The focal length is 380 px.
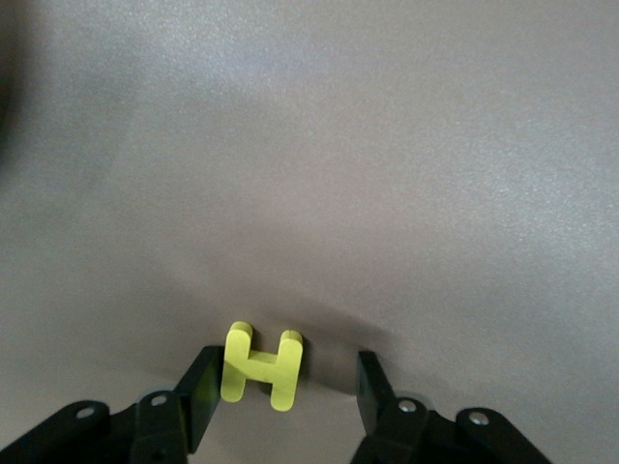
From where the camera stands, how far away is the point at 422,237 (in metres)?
0.138

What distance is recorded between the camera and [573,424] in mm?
153

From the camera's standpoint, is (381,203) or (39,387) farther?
(39,387)

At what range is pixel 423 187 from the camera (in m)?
0.134

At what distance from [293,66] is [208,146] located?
0.133 ft

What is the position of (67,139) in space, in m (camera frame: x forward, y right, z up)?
(0.135, -0.089, 0.035)

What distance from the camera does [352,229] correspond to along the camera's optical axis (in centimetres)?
13.8

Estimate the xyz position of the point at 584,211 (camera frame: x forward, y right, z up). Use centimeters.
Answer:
(13.4, 9.8, 0.9)

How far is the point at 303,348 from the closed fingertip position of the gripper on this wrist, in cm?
2.4

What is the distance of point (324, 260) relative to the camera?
141 millimetres

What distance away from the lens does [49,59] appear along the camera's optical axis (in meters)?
0.129

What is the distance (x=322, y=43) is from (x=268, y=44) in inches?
0.72

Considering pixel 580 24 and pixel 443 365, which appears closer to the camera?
pixel 580 24

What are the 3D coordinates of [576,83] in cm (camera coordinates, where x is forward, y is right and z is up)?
(12.5, 8.9, 5.1)

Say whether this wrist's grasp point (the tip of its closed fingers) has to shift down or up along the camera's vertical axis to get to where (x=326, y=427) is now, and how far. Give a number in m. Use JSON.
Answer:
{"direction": "down", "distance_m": 0.018}

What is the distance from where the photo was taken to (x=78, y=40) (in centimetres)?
12.8

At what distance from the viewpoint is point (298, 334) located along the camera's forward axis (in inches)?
5.76

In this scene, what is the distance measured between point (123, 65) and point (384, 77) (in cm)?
9.0

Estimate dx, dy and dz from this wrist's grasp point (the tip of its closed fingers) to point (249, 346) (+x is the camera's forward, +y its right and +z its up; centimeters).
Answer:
(-2.3, -1.4, 2.0)

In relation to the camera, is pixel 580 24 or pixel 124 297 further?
pixel 124 297

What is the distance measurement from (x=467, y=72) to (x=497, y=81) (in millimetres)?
11

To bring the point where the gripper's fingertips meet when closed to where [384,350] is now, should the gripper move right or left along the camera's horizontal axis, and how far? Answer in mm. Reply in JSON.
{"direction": "right", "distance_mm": 39}

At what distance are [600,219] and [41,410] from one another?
0.774 feet

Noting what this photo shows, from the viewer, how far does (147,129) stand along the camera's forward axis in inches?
5.25

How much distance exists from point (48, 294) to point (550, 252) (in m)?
0.194
